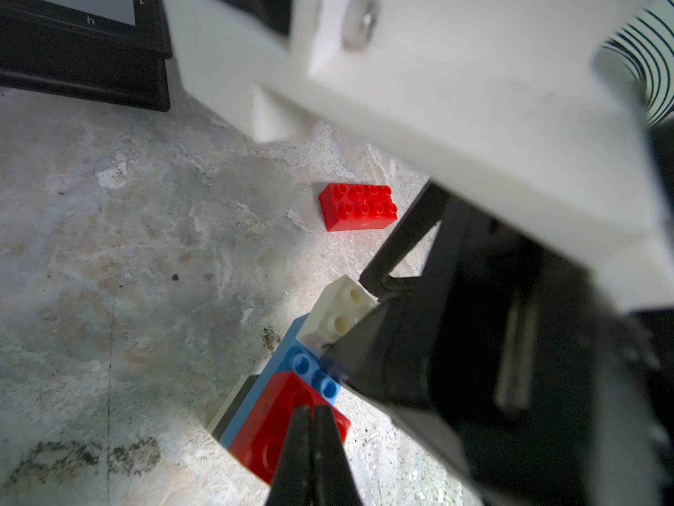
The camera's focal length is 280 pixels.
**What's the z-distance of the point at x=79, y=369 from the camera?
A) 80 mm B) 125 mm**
B

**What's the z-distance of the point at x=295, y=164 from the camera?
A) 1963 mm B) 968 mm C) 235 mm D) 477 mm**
C

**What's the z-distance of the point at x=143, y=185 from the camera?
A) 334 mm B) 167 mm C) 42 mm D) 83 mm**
B

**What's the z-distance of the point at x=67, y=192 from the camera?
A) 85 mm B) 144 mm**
B

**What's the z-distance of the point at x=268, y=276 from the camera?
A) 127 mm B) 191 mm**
B

